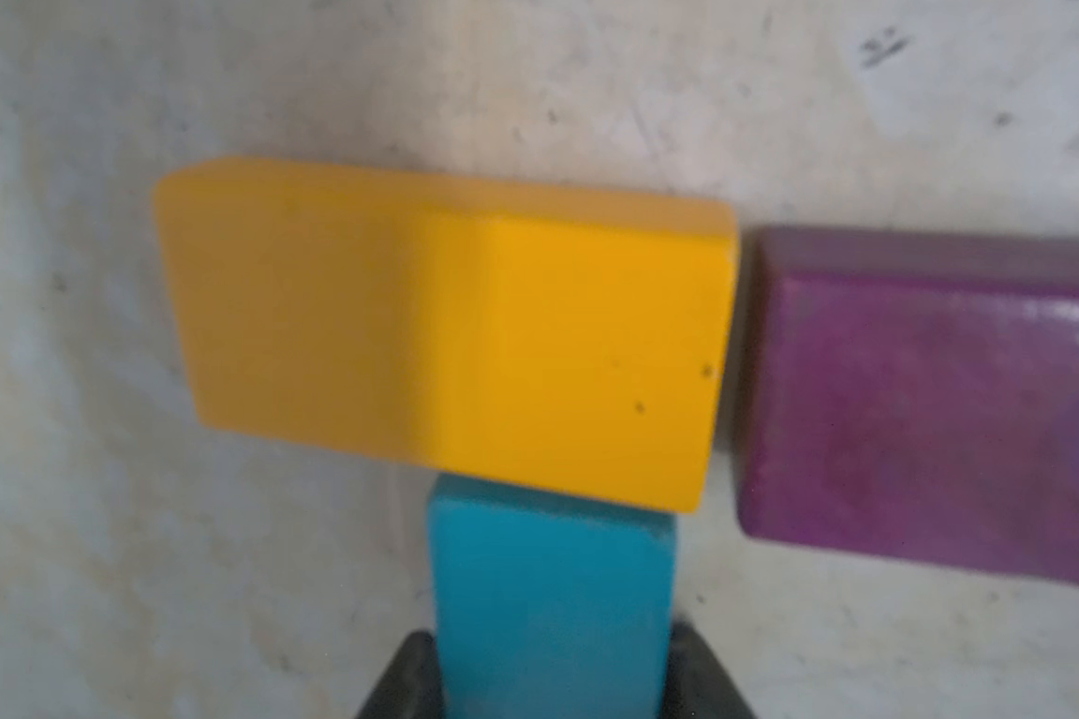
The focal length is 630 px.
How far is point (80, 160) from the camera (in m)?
0.080
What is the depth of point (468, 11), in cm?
6.2
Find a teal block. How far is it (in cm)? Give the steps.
Position in the image: (553, 572)
Edge pixels: (437, 649), (667, 649)
Apparent span = 667 − 437 = 230 px
True span ≈ 2.8 cm
Distance from the camera = focal length × true span / apparent span = 630 × 2.8 / 230 = 7.7 cm
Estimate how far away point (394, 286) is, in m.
0.060
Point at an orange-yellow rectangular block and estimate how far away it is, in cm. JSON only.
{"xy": [465, 326], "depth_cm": 6.0}
